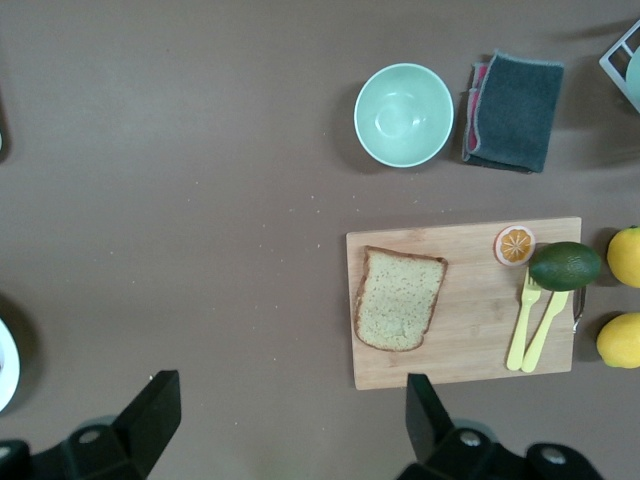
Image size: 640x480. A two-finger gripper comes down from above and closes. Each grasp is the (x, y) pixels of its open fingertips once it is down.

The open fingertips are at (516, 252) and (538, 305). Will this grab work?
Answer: No

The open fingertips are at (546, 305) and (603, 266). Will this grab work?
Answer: No

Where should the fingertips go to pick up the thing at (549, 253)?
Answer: [[551, 296], [573, 233]]

